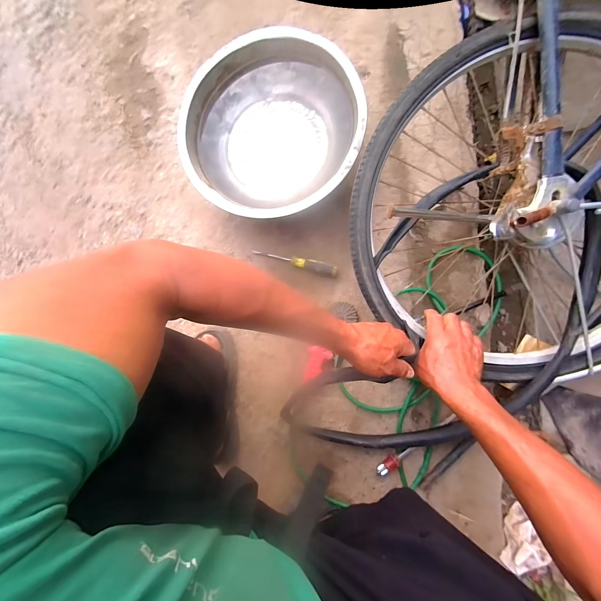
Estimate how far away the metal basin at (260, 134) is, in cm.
57.9
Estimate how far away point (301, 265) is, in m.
0.583
